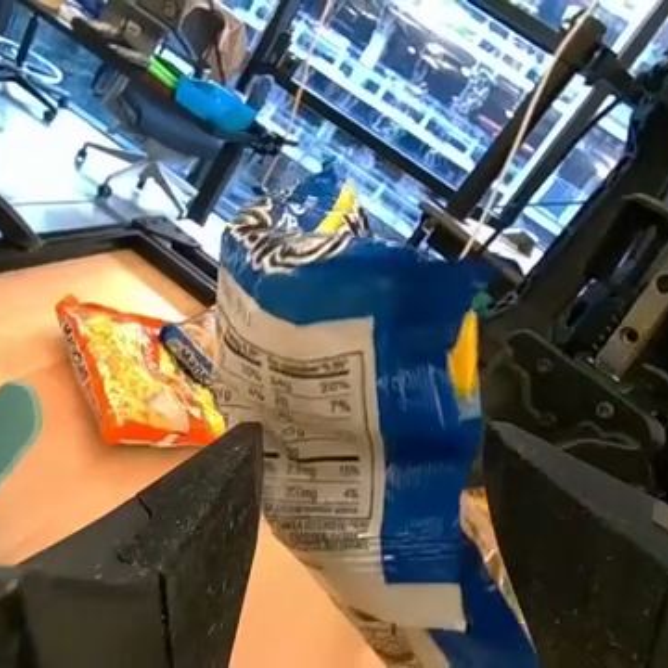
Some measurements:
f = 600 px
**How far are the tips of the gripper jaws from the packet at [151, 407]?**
Looks like 12.4 in.

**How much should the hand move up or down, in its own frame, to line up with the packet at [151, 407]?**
You'd move 4.8 in down.

